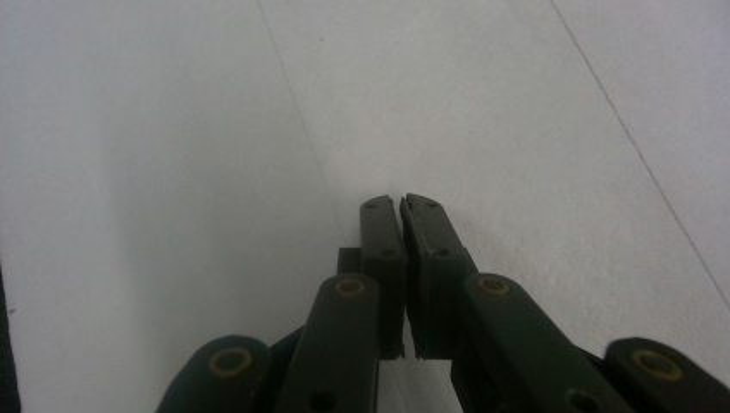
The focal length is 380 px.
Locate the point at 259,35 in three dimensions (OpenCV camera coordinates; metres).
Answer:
(-0.037, -0.060, 0.130)

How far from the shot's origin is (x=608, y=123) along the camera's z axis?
115 mm

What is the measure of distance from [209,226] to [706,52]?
0.546 ft

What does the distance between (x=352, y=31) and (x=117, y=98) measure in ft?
0.278

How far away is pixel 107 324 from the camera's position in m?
0.115

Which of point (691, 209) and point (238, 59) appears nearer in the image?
point (691, 209)

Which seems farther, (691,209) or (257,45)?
(257,45)

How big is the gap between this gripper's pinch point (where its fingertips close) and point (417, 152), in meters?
0.025

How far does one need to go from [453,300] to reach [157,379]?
93 millimetres

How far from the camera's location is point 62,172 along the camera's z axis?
0.412ft

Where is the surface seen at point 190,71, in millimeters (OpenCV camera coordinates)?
(-60, -47, 129)

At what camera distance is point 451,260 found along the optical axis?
0.241 feet

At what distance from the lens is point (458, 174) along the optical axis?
0.115 meters

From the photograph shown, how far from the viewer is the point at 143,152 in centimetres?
12.5

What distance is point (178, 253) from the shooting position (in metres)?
0.117

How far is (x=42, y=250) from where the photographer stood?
121mm

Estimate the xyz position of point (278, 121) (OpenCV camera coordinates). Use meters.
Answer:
(-0.028, -0.028, 0.123)

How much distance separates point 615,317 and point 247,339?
10.0 cm

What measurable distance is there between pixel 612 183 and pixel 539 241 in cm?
2.9

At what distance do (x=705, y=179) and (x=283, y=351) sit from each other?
0.420ft

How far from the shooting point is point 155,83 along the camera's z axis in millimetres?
129

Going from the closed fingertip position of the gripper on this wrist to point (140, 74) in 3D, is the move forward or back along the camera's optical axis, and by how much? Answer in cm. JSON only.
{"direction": "forward", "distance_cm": 1.8}

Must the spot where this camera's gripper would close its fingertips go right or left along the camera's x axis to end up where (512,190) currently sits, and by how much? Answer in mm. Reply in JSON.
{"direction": "right", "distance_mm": 36}

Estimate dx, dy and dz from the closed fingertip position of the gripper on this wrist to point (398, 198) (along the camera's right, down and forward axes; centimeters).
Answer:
(0.2, -0.9, 0.3)
